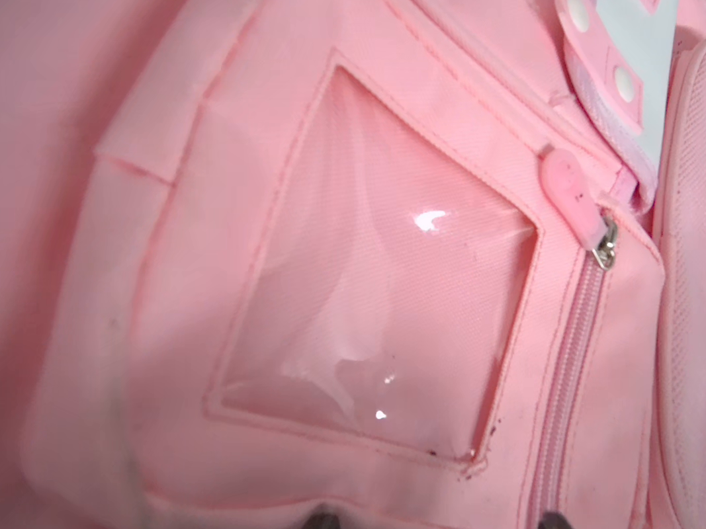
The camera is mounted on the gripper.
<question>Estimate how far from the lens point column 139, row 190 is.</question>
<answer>approx. 7.9 cm</answer>
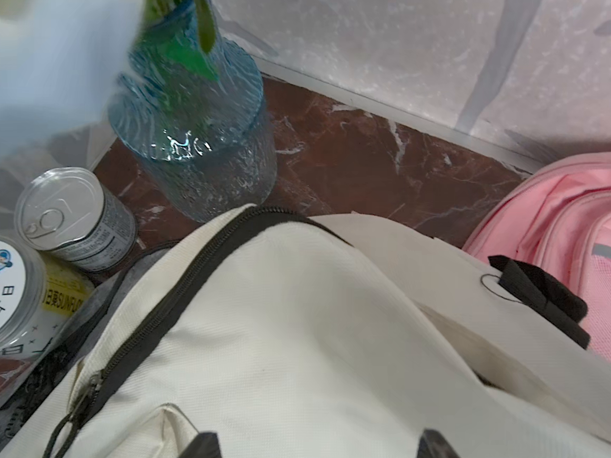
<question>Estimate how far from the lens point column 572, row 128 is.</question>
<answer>approx. 36.0 cm</answer>
